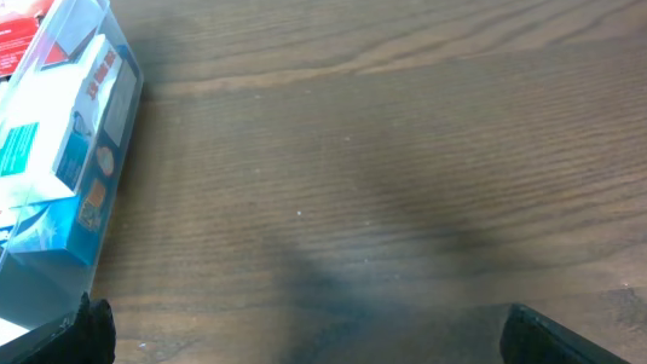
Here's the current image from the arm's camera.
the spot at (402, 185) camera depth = 238 mm.
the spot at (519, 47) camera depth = 298 mm.
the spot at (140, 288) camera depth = 214 mm.
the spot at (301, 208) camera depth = 235 mm.
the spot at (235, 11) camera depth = 366 mm.
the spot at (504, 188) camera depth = 230 mm.
